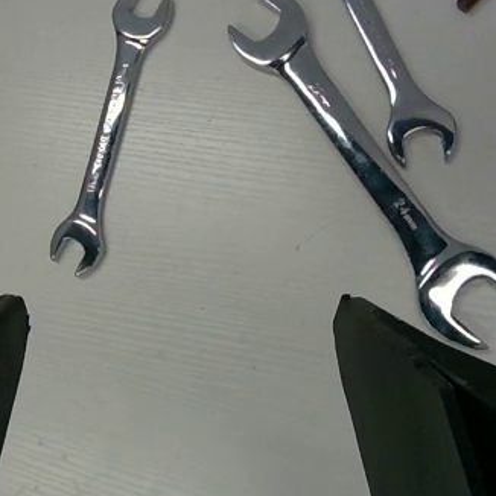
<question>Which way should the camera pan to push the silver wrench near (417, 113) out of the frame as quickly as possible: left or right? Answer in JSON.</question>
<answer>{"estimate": "left"}</answer>
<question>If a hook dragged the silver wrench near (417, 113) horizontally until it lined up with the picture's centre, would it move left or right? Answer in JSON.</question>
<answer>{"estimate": "left"}</answer>
